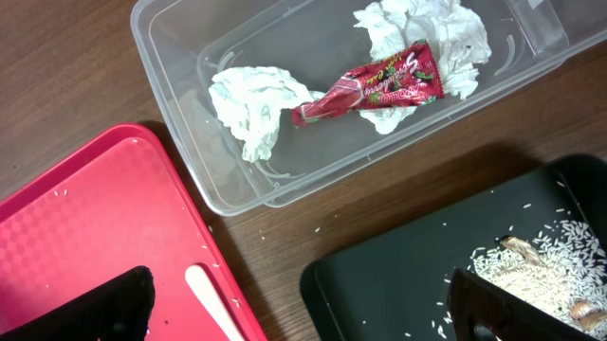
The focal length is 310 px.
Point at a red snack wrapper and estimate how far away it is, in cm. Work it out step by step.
Pixel: (396, 81)
Edges: (293, 115), (436, 67)
Apparent span = √((436 - 293)² + (115 - 67)²) = 151 px
Real span ≈ 13.1 cm
Distance from the camera = focal length × real span / apparent span = 310 × 13.1 / 151 = 26.9 cm
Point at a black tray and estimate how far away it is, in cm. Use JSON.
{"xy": [374, 288], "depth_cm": 29.9}
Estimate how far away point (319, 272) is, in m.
0.307
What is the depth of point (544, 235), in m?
0.276
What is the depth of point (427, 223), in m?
0.293
